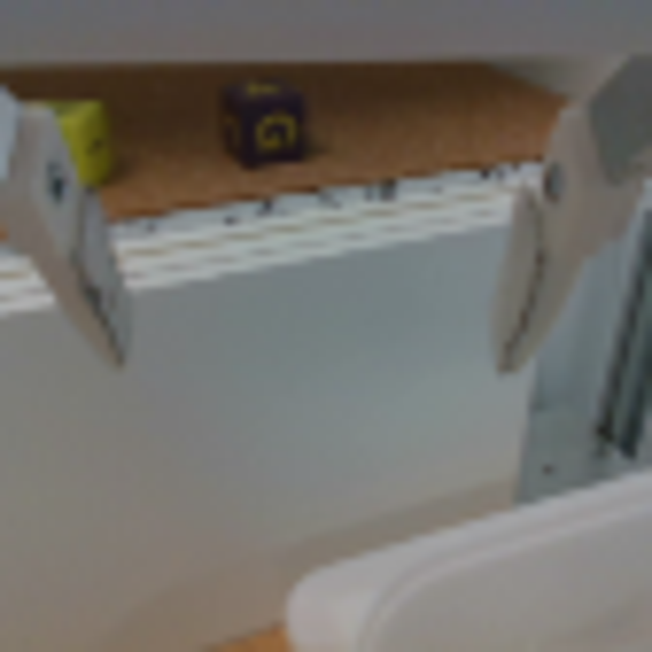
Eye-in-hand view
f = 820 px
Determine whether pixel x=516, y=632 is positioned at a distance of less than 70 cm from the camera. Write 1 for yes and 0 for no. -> 1
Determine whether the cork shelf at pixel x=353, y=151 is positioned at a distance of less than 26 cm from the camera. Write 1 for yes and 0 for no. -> 0
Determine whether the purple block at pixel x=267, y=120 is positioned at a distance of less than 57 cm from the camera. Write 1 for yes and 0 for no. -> 1
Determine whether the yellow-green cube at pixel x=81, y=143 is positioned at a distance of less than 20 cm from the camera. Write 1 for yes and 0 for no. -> 0
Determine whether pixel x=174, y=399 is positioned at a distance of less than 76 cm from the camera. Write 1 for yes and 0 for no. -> 1
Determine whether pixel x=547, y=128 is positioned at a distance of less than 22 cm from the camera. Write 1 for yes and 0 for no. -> 0
